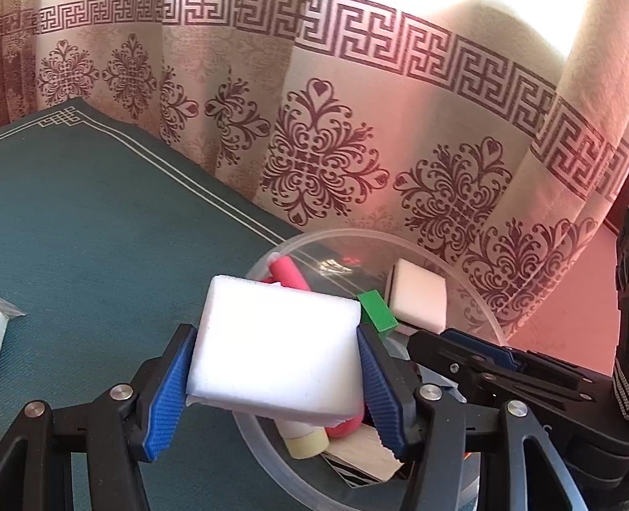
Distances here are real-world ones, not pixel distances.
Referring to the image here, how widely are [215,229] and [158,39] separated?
11.74 inches

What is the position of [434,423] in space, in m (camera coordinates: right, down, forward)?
(0.031, 0.041, 0.065)

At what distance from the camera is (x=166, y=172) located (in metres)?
0.307

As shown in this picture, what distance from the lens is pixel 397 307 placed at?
0.751ft

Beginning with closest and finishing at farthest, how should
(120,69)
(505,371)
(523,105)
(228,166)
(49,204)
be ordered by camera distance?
(505,371) < (523,105) < (49,204) < (228,166) < (120,69)

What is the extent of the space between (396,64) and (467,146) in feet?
0.307

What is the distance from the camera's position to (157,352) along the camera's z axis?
17.3 centimetres

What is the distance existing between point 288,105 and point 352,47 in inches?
2.80

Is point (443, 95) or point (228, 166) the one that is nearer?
point (443, 95)

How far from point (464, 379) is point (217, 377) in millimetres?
110

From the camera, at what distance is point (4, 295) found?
146 millimetres

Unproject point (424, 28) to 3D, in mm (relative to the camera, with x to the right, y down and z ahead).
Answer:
(87, -163, 177)

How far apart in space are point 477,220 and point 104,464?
0.956ft

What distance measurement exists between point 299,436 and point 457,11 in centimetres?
30.4

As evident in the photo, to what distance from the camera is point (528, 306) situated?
0.236 meters

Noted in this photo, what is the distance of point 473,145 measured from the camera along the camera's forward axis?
232mm

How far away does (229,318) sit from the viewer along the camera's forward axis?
0.339 ft

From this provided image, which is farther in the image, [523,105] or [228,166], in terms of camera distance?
[228,166]

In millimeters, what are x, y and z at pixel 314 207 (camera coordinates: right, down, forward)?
(0, -46, 299)

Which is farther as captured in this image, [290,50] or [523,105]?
[290,50]

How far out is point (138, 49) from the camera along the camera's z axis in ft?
1.106

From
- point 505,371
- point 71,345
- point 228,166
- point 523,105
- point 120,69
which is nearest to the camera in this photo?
point 505,371

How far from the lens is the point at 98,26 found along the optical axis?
1.029 feet
